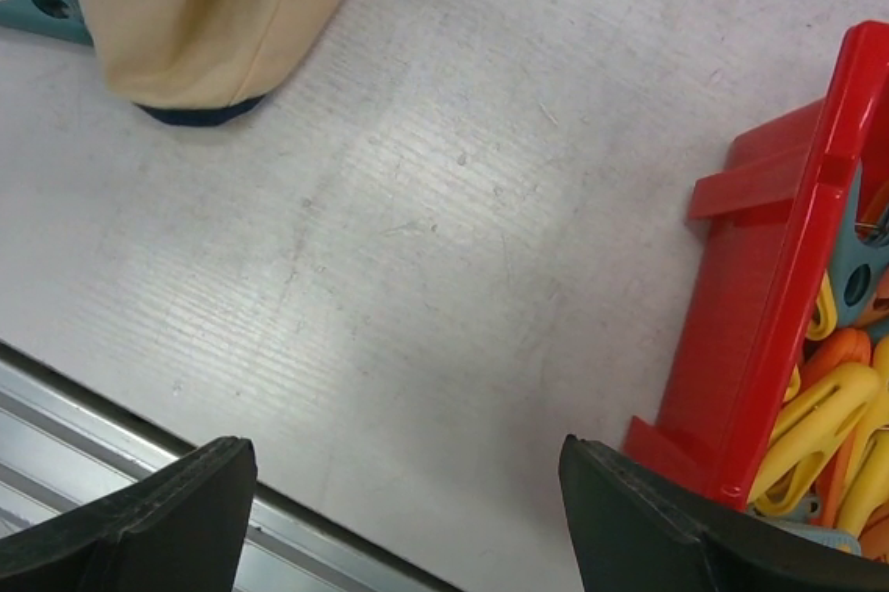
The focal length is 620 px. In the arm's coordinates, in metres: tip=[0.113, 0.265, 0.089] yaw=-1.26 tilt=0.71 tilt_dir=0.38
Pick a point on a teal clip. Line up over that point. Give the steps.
Teal clip: at (38, 17)
Where the gripper would land: (412, 376)
Offset right in the image: about -0.132 m
Offset up in the image: about 0.128 m
Image right, in the arm's axes = (cos(yaw), sin(yaw)) = (cos(-1.26), sin(-1.26)) = (0.306, -0.952)
Image up, in the arm's axes = (-sin(yaw), cos(yaw)) = (0.952, 0.306)
Move = offset right * image right + offset up * image up = -0.132 * (0.306, -0.952) + 0.128 * (0.952, 0.306) = (0.081, 0.165) m
Target = tip + move = (0.113, 0.265) + (0.081, 0.165) = (0.194, 0.430) m
Distance to move = sqrt(0.081^2 + 0.165^2) = 0.184 m
Lined up to begin with (within 0.02 m)? 0.184 >= 0.02, so no
